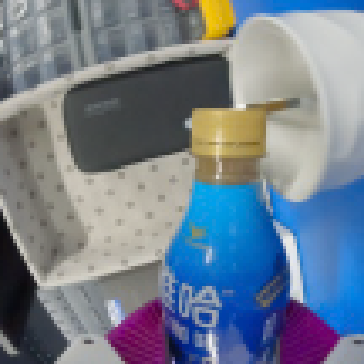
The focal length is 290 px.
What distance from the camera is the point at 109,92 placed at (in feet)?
1.04

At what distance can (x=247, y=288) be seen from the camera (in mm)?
89

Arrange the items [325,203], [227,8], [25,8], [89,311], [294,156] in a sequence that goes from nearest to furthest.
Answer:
[294,156] < [325,203] < [227,8] < [25,8] < [89,311]

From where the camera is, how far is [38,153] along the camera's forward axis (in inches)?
15.48

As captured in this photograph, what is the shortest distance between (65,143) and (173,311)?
355 millimetres

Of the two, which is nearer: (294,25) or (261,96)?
(294,25)

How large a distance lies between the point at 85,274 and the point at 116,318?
11.6 cm

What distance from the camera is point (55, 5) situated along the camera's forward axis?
361 mm

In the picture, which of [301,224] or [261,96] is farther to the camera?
[301,224]

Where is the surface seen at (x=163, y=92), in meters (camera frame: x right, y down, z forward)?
(-0.023, -0.102, 0.329)

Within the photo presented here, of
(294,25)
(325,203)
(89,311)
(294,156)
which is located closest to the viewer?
(294,25)

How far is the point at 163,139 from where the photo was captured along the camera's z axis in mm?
344

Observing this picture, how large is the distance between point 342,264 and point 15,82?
0.49m

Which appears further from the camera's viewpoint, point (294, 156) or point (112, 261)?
point (112, 261)

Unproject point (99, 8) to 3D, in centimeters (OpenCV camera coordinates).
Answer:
(-13.4, -25.9, 37.8)

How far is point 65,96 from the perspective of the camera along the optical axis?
12.38 inches

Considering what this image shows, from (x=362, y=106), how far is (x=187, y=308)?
3.56 inches

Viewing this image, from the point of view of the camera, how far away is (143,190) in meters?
0.43

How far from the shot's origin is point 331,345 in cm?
8.3

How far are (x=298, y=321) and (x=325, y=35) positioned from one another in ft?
0.36

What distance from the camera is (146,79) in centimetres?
32.2

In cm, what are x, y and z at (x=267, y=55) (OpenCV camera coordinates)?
(4.0, -6.2, 13.0)

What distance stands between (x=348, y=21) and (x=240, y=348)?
0.430ft
